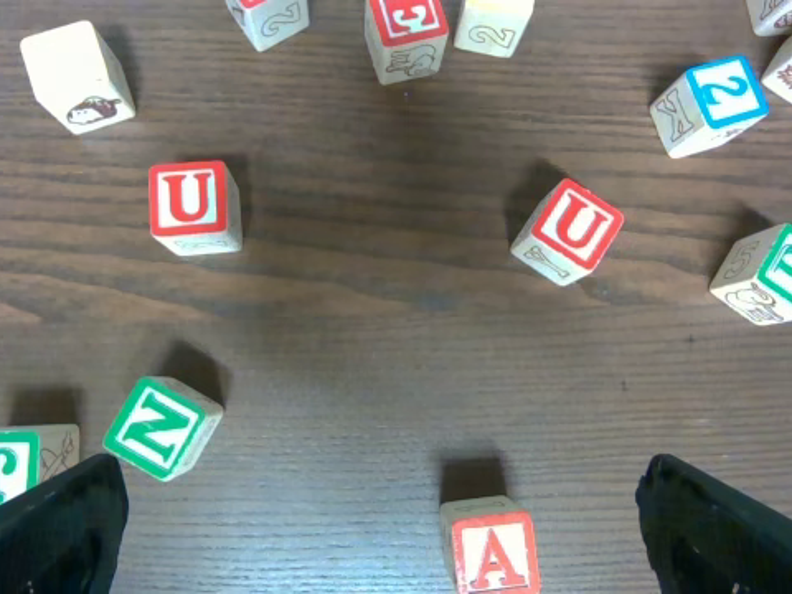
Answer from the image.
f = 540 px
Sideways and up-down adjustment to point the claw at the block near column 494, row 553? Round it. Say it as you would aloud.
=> Four centimetres to the right; ten centimetres down.
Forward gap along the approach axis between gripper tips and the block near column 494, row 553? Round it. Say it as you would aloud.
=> Six centimetres.
